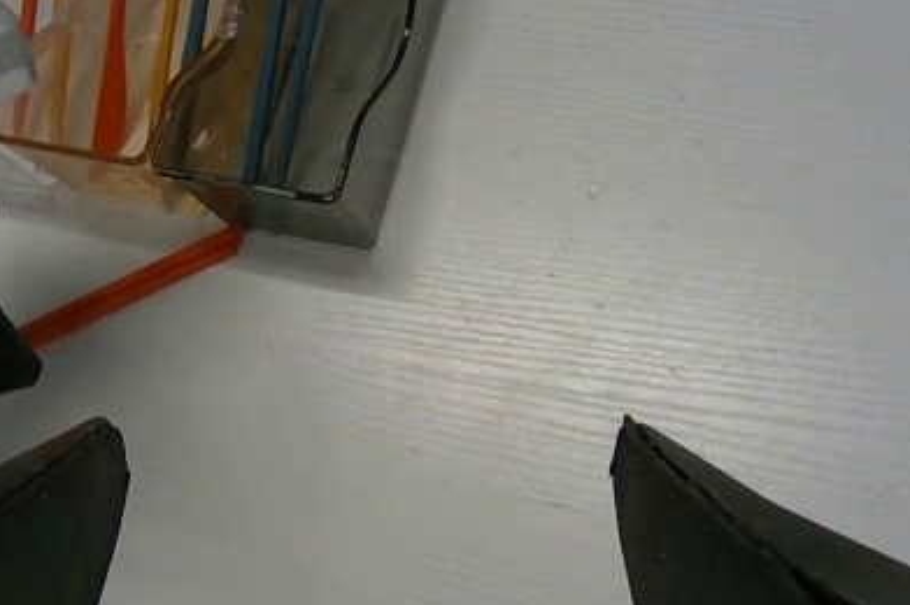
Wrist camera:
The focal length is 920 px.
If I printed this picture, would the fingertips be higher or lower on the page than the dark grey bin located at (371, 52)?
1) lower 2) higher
1) lower
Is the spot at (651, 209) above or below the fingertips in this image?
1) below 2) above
2) above
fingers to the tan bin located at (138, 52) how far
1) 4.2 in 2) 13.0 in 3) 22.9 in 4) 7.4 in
2) 13.0 in
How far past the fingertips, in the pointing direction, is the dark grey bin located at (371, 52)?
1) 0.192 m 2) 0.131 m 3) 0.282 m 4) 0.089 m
3) 0.282 m
